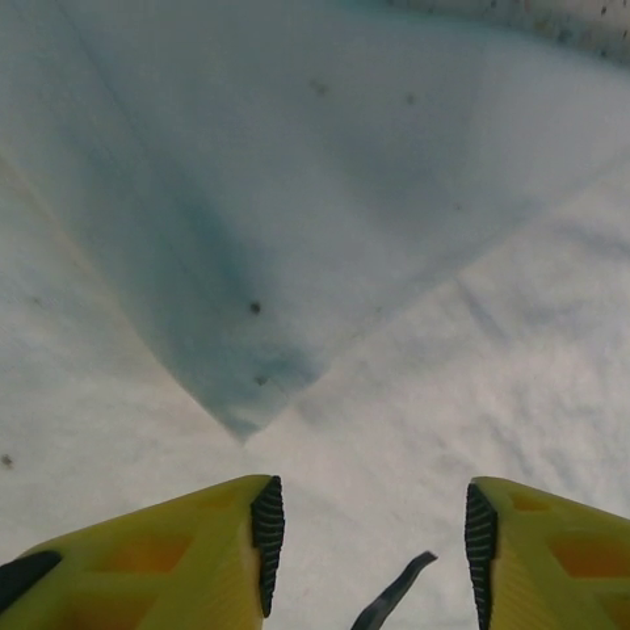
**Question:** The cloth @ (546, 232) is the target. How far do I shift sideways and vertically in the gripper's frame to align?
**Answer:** Right by 4.8 cm; up by 2.9 cm.

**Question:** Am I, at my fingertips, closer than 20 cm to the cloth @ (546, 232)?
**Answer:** Yes.

